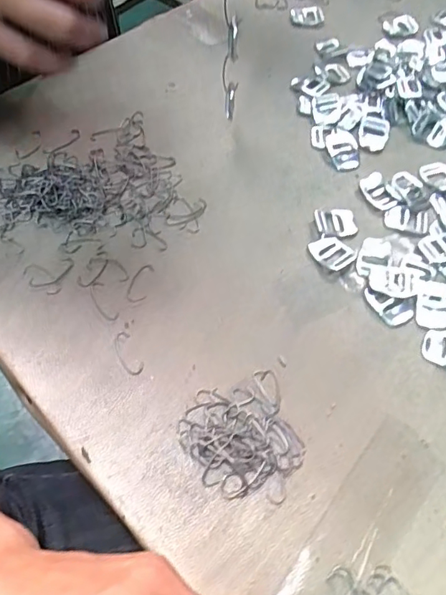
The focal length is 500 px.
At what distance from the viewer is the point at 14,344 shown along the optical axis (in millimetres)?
371

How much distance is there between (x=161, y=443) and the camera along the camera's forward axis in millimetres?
335

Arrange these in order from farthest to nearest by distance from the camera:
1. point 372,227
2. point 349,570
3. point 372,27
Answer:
1. point 372,27
2. point 372,227
3. point 349,570

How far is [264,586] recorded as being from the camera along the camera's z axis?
0.295 metres

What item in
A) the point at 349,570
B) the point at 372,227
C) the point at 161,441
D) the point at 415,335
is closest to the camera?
the point at 349,570

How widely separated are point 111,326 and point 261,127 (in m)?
0.268

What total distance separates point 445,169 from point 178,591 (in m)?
0.438

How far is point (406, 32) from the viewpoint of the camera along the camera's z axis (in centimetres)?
60.5

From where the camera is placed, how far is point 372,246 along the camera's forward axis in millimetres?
428

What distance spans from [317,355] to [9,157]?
0.337 metres

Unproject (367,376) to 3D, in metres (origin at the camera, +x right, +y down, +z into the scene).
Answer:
(0.107, 0.058, 0.367)

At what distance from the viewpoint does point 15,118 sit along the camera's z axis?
0.502m

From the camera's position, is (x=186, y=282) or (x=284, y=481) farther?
(x=186, y=282)

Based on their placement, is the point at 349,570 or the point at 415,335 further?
the point at 415,335

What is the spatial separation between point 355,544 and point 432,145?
1.256 ft

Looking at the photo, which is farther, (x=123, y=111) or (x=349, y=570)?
(x=123, y=111)

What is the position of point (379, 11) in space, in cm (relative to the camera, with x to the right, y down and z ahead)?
(20.0, -36.7, 64.1)

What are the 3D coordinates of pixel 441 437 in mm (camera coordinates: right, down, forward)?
(151, 97, 345)

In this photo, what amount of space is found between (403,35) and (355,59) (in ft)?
0.280

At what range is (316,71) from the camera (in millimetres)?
552

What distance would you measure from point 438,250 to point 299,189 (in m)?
0.133

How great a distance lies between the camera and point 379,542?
12.18 inches

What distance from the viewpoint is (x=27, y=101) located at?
0.516 meters
